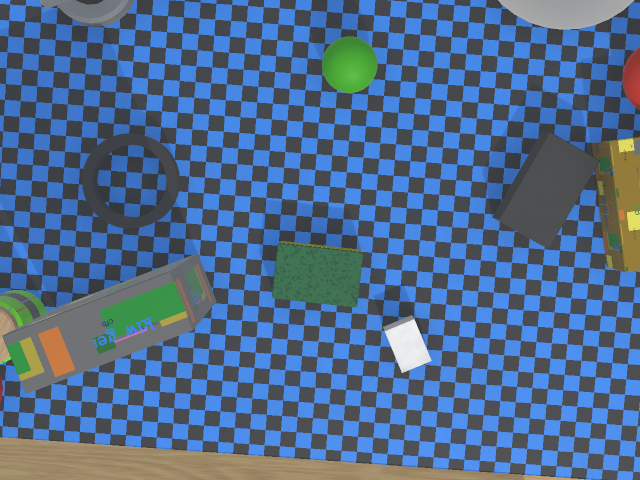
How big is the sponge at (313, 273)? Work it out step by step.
True span ~ 8.7 cm
Opposite edges: (275, 269), (360, 278)
Span in pixels = sqrt((360 - 275)**2 + (278 - 269)**2) = 85 px
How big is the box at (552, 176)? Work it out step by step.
True span ~ 10.3 cm
Opposite edges: (520, 233), (571, 145)
Span in pixels = sqrt((571 - 520)**2 + (233 - 145)**2) = 102 px
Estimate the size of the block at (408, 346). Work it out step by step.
True span ~ 5.0 cm
Opposite edges: (398, 321), (416, 366)
Span in pixels = sqrt((416 - 398)**2 + (366 - 321)**2) = 48 px
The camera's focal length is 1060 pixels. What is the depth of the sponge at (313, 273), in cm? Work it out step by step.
Depth = focal length * true span / span in pixels = 1060 * 8.7 / 85 = 108.5 cm
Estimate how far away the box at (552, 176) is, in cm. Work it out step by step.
Depth = focal length * true span / span in pixels = 1060 * 10.3 / 102 = 107.0 cm
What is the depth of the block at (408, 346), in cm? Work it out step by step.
Depth = focal length * true span / span in pixels = 1060 * 5.0 / 48 = 110.4 cm
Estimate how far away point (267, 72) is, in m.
1.109
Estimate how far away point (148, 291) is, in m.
0.914
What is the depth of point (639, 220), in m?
1.048
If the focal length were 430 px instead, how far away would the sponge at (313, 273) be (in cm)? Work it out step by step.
Depth = focal length * true span / span in pixels = 430 * 8.7 / 85 = 44.0 cm
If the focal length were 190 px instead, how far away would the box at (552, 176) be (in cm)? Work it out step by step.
Depth = focal length * true span / span in pixels = 190 * 10.3 / 102 = 19.2 cm
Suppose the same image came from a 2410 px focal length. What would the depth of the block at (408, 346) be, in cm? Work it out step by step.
Depth = focal length * true span / span in pixels = 2410 * 5.0 / 48 = 251.0 cm
